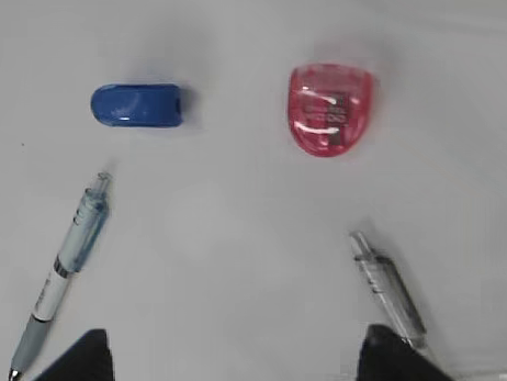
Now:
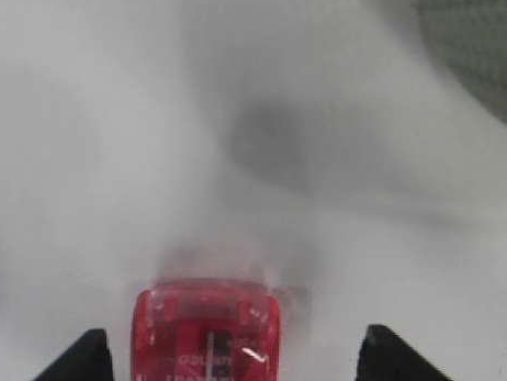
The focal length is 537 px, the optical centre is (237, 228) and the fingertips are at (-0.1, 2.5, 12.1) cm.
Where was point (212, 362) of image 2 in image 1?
[332, 105]
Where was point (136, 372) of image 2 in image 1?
[290, 109]
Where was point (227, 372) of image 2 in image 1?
[340, 113]
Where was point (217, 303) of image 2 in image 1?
[337, 73]
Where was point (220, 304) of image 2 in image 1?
[338, 73]
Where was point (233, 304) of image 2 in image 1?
[346, 74]
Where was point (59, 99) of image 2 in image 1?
out of view
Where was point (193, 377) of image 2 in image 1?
[321, 113]
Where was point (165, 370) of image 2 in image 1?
[306, 107]
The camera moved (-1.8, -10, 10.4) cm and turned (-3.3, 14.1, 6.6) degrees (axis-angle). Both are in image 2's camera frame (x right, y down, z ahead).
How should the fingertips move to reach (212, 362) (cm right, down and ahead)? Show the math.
Same point in image 1: (332, 105)
Lens distortion: small
With the camera's turn undone = (332, 105) rotated by (3.3, -14.1, -6.6) degrees = (183, 71)
Shift in y = 71 − 362 = -291 px
Pixels from centre = 71 − 228 = -157 px
Depth = (focal length × move down − pixels from centre × move ahead) ÷ shift = (537 × (-10) − (-157) × 10.4) ÷ (-291) = (-5370 − (-1632.8)) ÷ (-291) = -3737.2 ÷ (-291) = 12.8 cm
Right of the camera = (x − centre x) × depth ÷ focal length = (212 − 237) × 12.8 ÷ 537 = -0.6 cm
Down from the camera = (y − centre y) × depth ÷ focal length = (362 − 228) × 12.8 ÷ 537 = 3.2 cm
From the fingertips = (right, down, depth) − fingertips = (-0.6, 3.2, 12.8) − (-0.1, 2.5, 12.1) = (-0.5, 0.7, 0.7) cm
Is that point where the fingertips would close? yes
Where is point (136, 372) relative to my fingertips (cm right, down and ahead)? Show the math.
Same point in image 1: (290, 109)
Lens distortion: small
With the camera's turn undone = (290, 109) rotated by (3.3, -14.1, -6.6) degrees = (141, 77)
Shift in y = 77 − 372 = -295 px
Pixels from centre = 77 − 228 = -151 px
Depth = (focal length × move down − pixels from centre × move ahead) ÷ shift = (537 × (-10) − (-151) × 10.4) ÷ (-295) = (-5370 − (-1570.4)) ÷ (-295) = -3799.6 ÷ (-295) = 12.9 cm
Right of the camera = (x − centre x) × depth ÷ focal length = (136 − 237) × 12.9 ÷ 537 = -2.4 cm
Down from the camera = (y − centre y) × depth ÷ focal length = (372 − 228) × 12.9 ÷ 537 = 3.5 cm
From the fingertips = (right, down, depth) − fingertips = (-2.4, 3.5, 12.9) − (-0.1, 2.5, 12.1) = (-2.3, 1.0, 0.8) cm
Is that point where the fingertips would close? maybe
